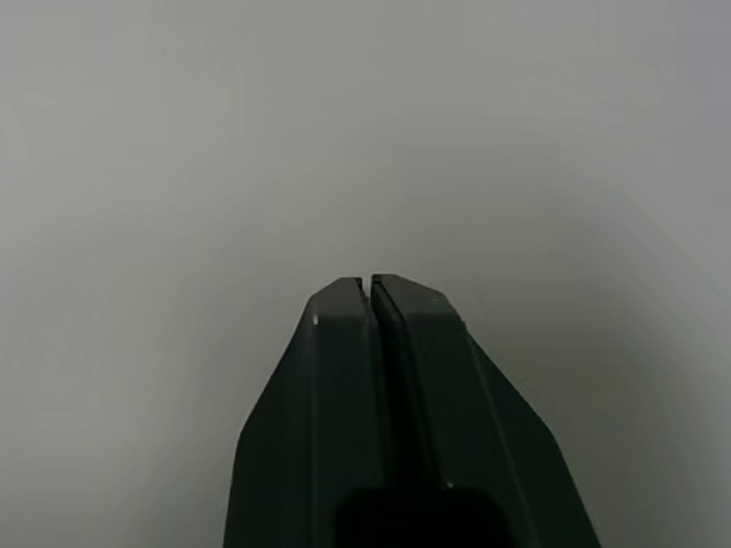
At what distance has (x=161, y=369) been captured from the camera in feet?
0.324

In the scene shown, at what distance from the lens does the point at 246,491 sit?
2.38 inches

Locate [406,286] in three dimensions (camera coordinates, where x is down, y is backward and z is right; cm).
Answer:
(0.2, -8.7, 0.5)

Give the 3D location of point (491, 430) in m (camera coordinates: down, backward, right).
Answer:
(0.015, -0.065, 0.012)

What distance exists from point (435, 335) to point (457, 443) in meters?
0.014

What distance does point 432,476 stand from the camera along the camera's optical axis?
6.1cm

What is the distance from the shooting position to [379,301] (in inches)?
3.30

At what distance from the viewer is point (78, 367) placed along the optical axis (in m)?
0.098

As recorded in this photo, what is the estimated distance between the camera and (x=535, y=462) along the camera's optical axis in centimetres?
6.5

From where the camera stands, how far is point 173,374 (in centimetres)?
9.8

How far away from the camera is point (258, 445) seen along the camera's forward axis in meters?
0.065

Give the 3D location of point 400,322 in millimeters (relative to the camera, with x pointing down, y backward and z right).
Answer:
(5, -75, 4)

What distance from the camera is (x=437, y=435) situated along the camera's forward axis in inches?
2.49
